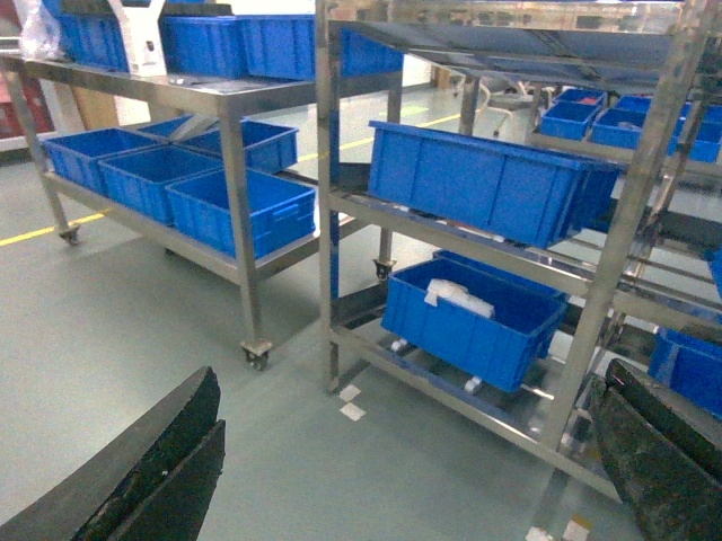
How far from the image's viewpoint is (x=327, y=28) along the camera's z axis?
94.2cm

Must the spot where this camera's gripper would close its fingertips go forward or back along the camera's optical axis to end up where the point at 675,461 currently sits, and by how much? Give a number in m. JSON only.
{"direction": "back", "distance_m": 0.025}

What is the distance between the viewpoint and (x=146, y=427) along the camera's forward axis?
78 mm

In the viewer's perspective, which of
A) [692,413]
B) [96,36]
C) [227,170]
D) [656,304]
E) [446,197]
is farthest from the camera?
[96,36]

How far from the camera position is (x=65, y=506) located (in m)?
0.065

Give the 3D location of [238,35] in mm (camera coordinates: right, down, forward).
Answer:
(-422, -785, 1451)

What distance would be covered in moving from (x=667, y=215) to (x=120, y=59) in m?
1.887

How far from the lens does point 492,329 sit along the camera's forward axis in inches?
44.01

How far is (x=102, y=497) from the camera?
2.63 inches

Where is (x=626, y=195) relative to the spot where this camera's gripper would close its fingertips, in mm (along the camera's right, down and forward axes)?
(393, -157, 614)

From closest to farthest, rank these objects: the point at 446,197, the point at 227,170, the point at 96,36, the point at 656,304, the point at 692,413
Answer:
the point at 692,413
the point at 656,304
the point at 446,197
the point at 227,170
the point at 96,36

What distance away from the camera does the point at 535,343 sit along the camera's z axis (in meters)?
1.120

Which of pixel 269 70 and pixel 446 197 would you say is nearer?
pixel 446 197

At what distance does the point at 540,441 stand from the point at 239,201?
963mm

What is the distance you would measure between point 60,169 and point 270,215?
1.293 metres

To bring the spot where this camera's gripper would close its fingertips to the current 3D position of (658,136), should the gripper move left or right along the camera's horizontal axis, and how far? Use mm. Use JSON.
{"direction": "right", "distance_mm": 413}

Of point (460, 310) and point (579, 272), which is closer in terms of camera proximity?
point (579, 272)

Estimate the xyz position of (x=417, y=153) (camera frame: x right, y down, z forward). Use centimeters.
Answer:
(10.3, -27.8, 99.9)

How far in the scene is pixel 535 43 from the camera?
836 mm

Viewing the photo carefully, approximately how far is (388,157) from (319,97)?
0.662 feet

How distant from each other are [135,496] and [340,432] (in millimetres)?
1340

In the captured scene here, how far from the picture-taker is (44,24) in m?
1.732

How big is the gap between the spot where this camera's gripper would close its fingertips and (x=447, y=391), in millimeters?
1079

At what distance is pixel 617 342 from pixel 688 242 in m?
0.430

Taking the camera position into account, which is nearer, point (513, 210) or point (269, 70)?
point (513, 210)

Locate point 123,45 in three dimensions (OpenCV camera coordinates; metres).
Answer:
(-0.846, -0.807, 1.555)

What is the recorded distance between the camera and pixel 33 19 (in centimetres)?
169.4
